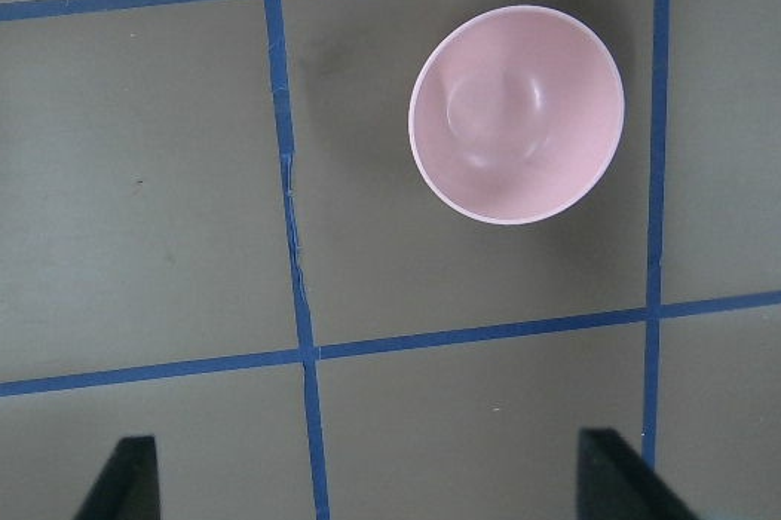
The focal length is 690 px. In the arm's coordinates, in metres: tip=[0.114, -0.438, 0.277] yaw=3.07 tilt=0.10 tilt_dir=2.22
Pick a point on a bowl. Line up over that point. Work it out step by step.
Bowl: pixel (518, 115)
Spot straight below the gripper: (305, 214)
Error right in the picture ≈ 0.133 m
Error up in the picture ≈ 0.059 m
Picture right, in the arm's axes = (cos(yaw), sin(yaw)) = (cos(3.07), sin(3.07)) = (-0.997, 0.072)
Picture up, in the arm's axes = (-sin(yaw), cos(yaw)) = (-0.072, -0.997)
Move = error right * picture right + error up * picture up = 0.133 * (-0.997, 0.072) + 0.059 * (-0.072, -0.997) = (-0.137, -0.049) m
Goal = tip + move = (0.114, -0.438) + (-0.137, -0.049) = (-0.023, -0.487) m
Distance to move = sqrt((-0.137)^2 + (-0.049)^2) = 0.145 m
Lined up to begin with (within 0.02 m)? 0.145 >= 0.02, so no
